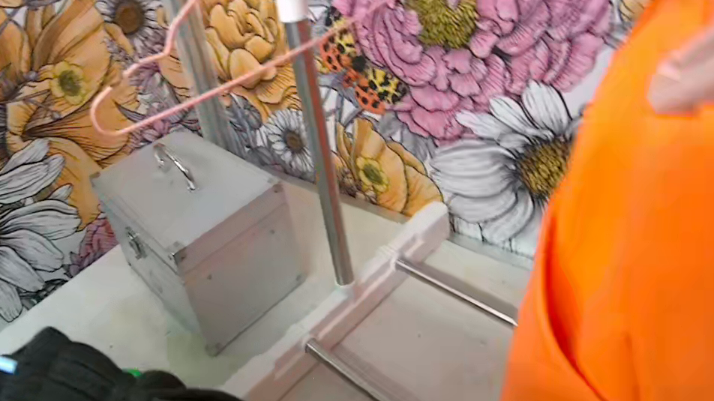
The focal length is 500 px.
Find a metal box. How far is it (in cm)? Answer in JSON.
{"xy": [197, 212], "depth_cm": 58.7}
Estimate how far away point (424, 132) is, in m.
0.698
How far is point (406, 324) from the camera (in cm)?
60.7
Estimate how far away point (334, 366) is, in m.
0.553
